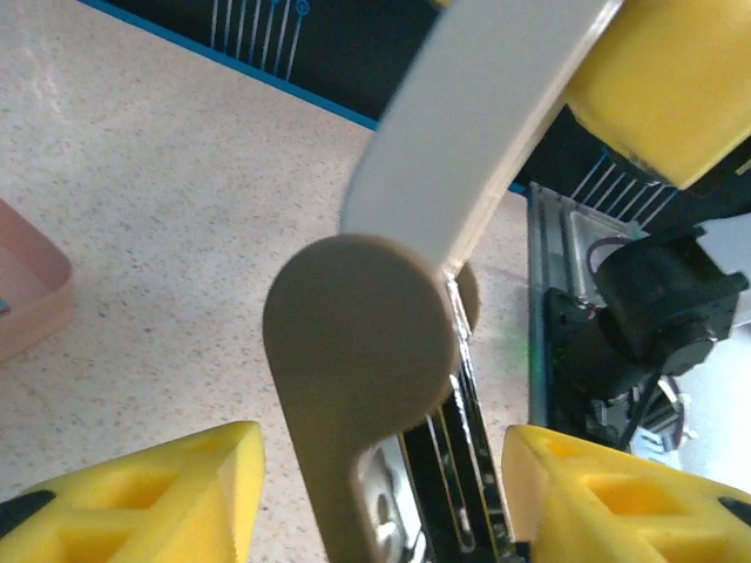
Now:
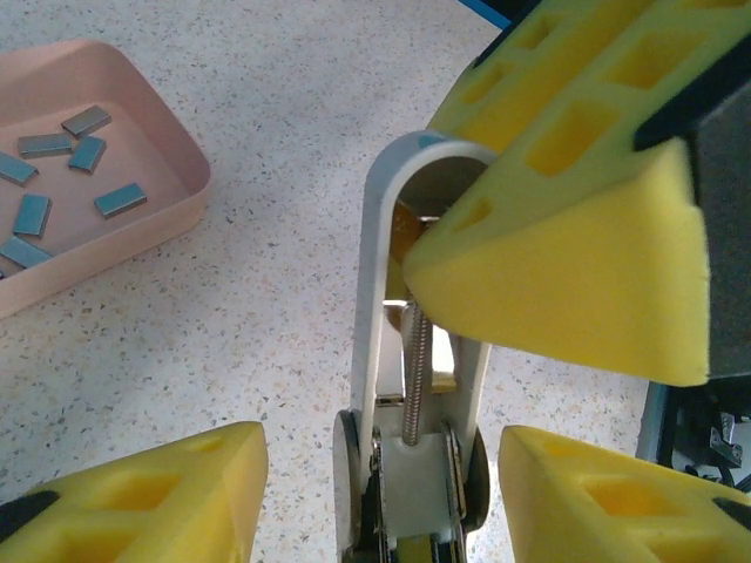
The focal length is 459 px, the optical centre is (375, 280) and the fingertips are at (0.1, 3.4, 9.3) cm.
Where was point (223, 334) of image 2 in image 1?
[102, 423]
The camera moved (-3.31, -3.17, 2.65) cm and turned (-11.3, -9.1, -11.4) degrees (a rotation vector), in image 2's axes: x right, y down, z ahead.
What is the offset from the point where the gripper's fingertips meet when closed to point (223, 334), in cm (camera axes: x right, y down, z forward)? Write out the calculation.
Same point in image 1: (102, 423)
Lens distortion: small
With the camera's turn undone = (102, 423) rotated by (11.3, 9.1, 11.4) degrees = (187, 278)
Disparity in y = 278 - 334 = -56 px
Pixels from centre = 278 - 280 = -2 px
Depth = (focal length * move down - pixels from centre * move ahead) / disparity = (459 * (-3.17) - (-2) * 2.65) / (-56) = (-1455.03 - (-5.3)) / (-56) = -1449.73 / (-56) = 25.9 cm
Right of the camera = (x - centre x) * depth / focal length = (223 - 375) * 25.9 / 459 = -8.6 cm
Down from the camera = (y - centre y) * depth / focal length = (334 - 280) * 25.9 / 459 = 3.0 cm
From the fingertips = (right, down, depth) - fingertips = (-8.6, 3.0, 25.9) - (0.1, 3.4, 9.3) = (-8.7, -0.4, 16.6) cm
Would the fingertips close on that exact spot? no
